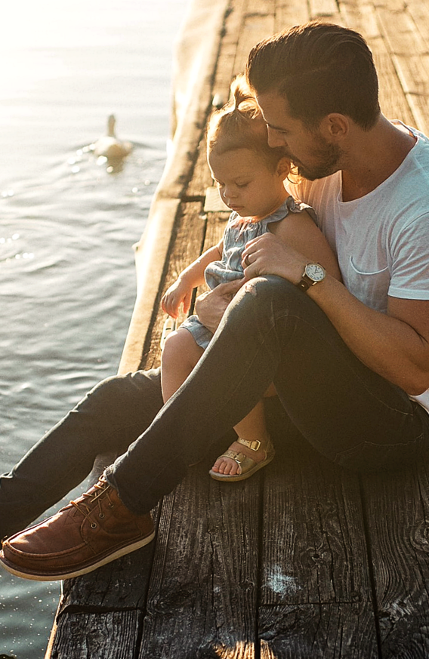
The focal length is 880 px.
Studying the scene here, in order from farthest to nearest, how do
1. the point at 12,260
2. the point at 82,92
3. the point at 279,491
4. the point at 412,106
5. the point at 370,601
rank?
the point at 82,92 → the point at 12,260 → the point at 412,106 → the point at 279,491 → the point at 370,601

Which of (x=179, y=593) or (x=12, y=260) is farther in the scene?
(x=12, y=260)

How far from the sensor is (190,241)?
3.89 metres

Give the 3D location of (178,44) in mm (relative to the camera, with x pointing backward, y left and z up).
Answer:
(-7348, 299, 2374)

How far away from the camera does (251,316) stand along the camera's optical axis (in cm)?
212

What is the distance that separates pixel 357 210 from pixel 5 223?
574cm

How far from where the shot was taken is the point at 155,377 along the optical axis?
2.62 m

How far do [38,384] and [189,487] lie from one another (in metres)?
3.02

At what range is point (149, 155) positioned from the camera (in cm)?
919

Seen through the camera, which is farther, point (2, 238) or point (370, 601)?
point (2, 238)

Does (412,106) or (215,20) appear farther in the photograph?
(215,20)

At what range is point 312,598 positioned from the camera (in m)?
2.09

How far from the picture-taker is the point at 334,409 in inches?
87.4

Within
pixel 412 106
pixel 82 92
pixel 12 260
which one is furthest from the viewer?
pixel 82 92

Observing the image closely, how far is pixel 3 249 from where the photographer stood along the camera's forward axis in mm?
7143

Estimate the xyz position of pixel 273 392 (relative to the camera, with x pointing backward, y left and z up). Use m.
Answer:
(-2.56, -0.17, -0.18)

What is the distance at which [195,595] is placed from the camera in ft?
7.01

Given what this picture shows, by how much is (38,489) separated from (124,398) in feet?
1.18

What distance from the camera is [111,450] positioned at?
2.64 m

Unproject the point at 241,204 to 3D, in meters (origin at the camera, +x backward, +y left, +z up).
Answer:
(-2.43, -0.07, 0.34)

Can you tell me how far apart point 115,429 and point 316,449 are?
59cm

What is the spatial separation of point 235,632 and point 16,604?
1.81 meters

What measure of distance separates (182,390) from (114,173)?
6.96 meters
